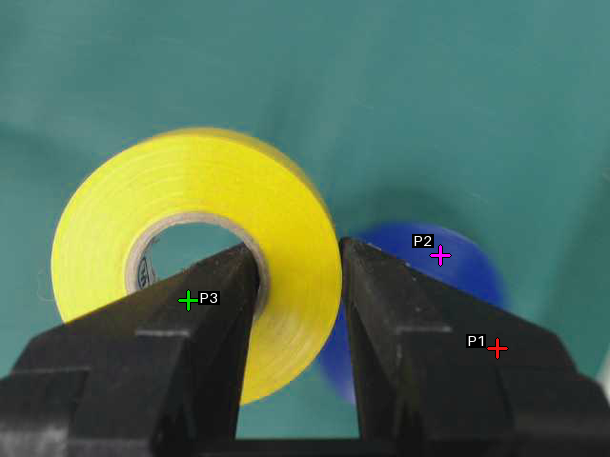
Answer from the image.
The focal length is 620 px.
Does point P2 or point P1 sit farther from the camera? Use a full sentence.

In terms of distance to the camera, between point P2 and point P1 the larger belongs to point P2.

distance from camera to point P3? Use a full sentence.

Measured from the camera, point P3 is 10.6 cm away.

